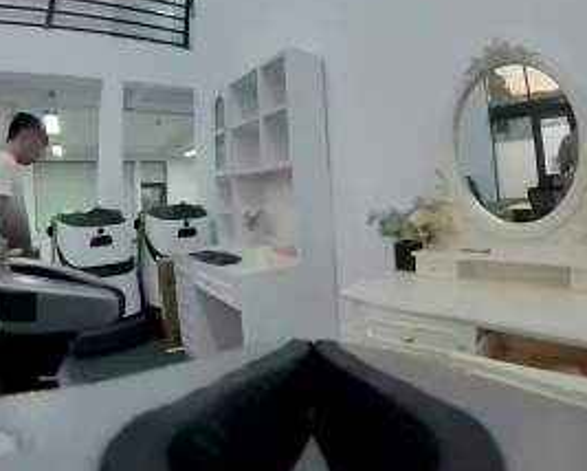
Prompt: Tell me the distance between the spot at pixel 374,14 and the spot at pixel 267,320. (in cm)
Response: 173.0

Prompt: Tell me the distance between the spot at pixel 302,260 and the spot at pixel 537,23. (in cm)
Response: 158.7

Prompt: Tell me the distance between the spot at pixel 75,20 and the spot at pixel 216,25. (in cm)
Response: 177.5

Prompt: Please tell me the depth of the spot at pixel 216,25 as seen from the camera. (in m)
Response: 3.018

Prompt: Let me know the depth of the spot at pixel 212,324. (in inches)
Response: 86.8

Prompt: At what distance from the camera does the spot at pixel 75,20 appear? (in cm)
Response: 300.0

